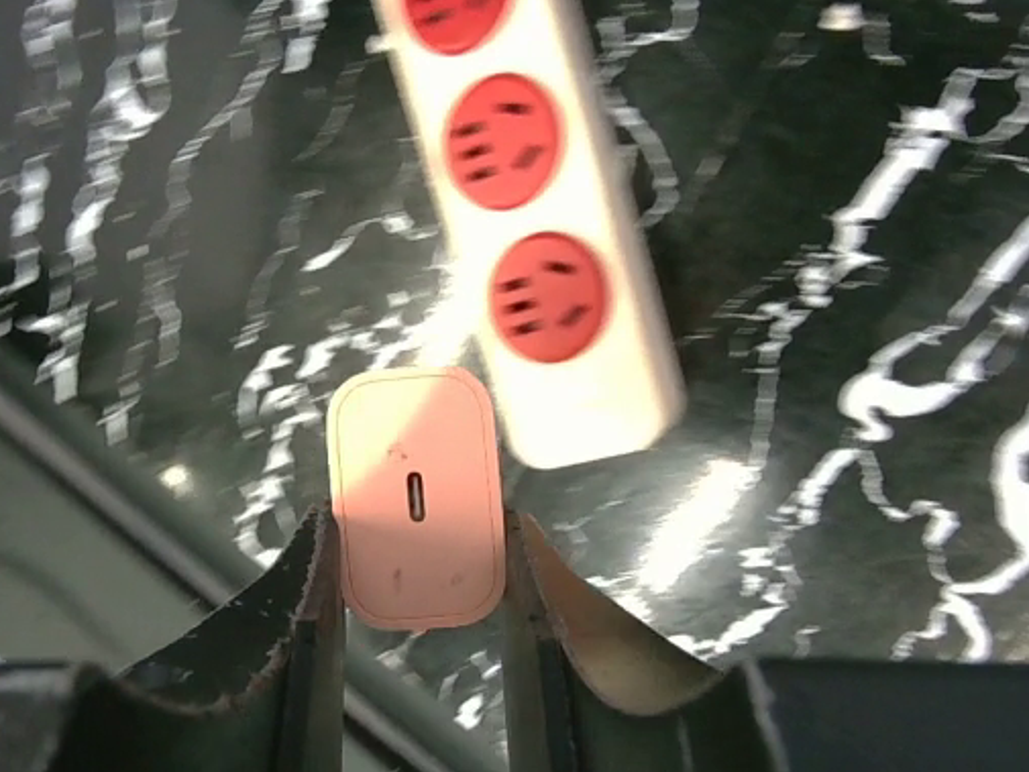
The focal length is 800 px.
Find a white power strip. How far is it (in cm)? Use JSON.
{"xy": [477, 3], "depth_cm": 21.5}
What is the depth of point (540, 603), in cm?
9.6
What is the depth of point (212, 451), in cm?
32.8
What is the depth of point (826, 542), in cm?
23.4
